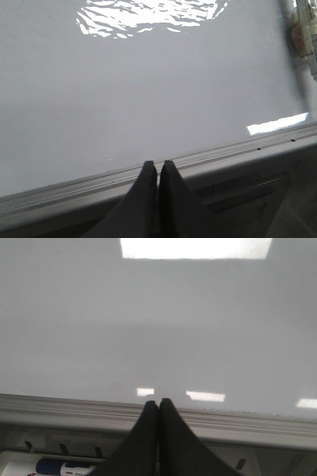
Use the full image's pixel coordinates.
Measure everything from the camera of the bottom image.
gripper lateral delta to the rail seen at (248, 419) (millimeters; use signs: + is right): 84
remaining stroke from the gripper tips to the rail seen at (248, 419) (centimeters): 9
